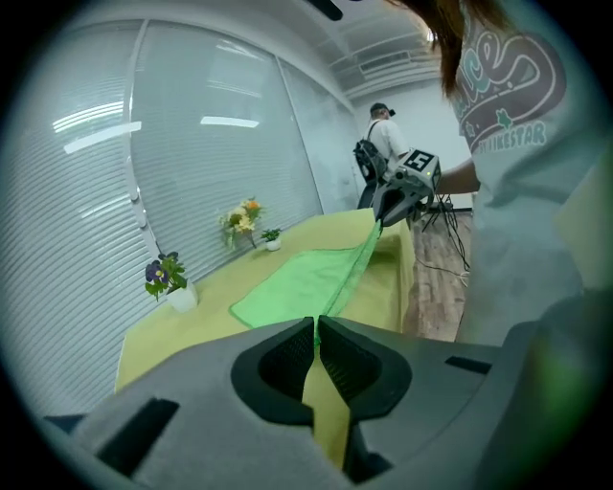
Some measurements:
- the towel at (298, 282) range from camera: 30.2 cm
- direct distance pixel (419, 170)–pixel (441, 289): 125.9 cm
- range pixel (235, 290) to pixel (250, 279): 5.0 cm
